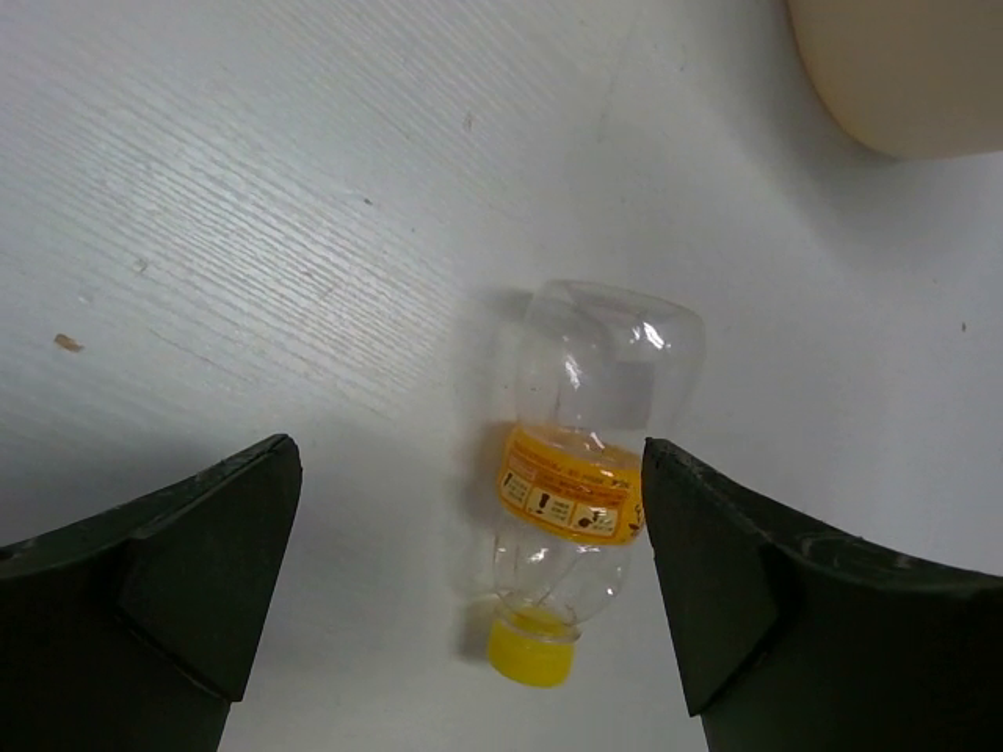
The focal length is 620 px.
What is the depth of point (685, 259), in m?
0.292
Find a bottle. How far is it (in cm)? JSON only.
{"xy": [611, 359], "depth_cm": 27.2}
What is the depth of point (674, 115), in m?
0.281
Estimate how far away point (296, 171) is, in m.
0.201
